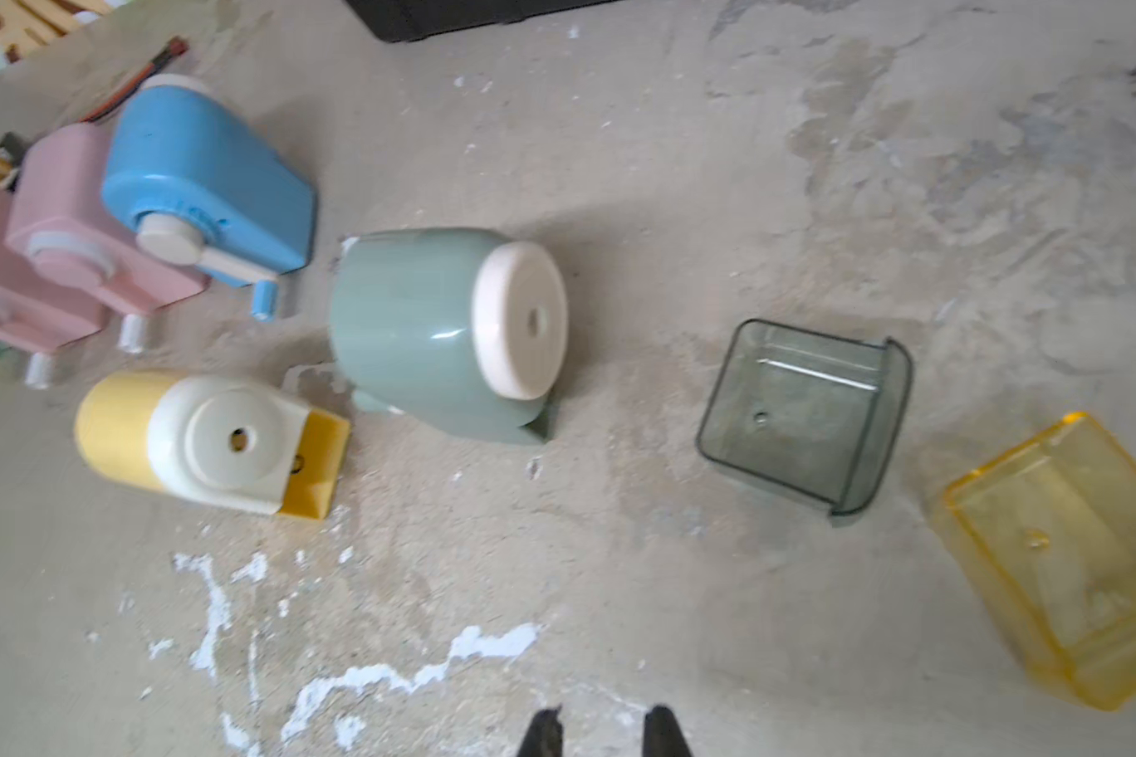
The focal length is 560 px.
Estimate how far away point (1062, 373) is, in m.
0.18
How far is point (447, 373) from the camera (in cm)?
17.8
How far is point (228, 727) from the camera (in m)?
0.26
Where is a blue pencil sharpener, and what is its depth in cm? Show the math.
Location: (214, 207)
Opposite edges: (169, 262), (250, 129)
Size in pixels = sqrt((250 - 169)^2 + (262 - 129)^2) = 156 px
Physical size ≈ 7.6 cm
Distance = focal length * physical size / size in pixels = 560 * 7.6 / 156 = 27.3 cm
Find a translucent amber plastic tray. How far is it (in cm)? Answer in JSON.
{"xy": [1111, 591], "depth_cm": 16.4}
